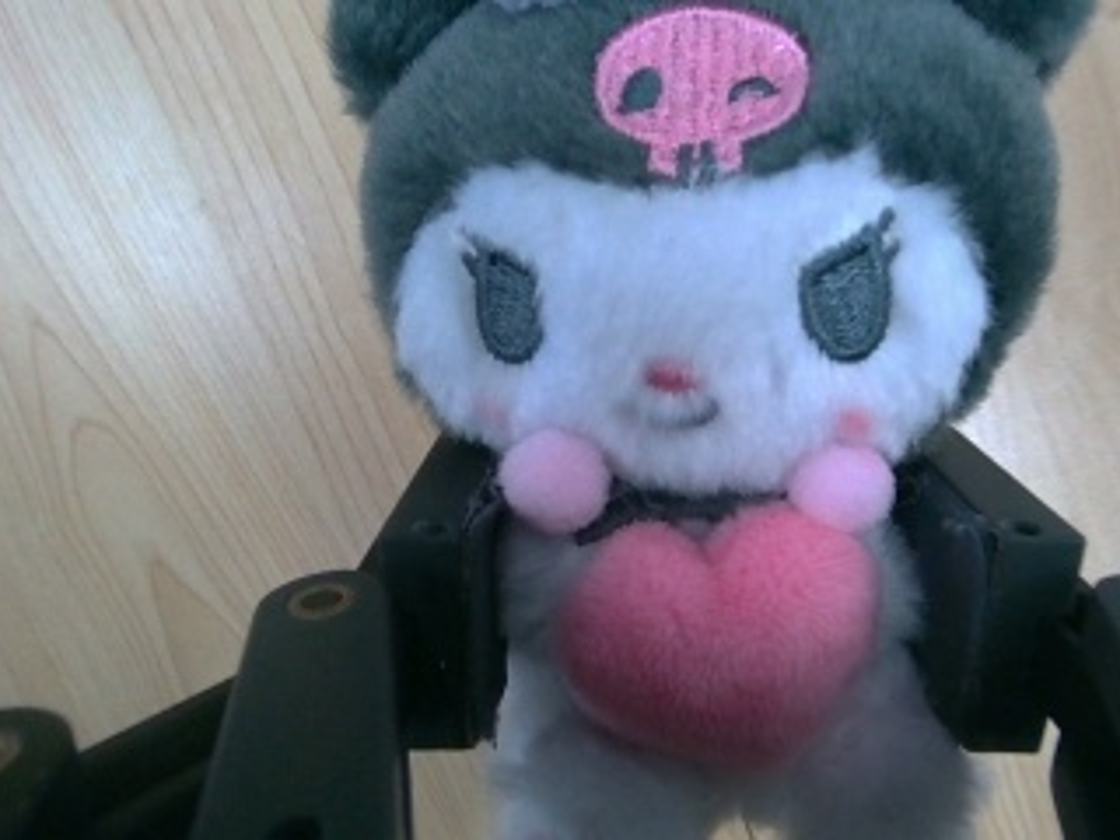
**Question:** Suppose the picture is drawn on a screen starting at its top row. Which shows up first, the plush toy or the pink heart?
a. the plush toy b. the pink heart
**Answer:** a

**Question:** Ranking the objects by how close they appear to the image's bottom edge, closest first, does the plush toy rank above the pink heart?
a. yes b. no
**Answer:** b

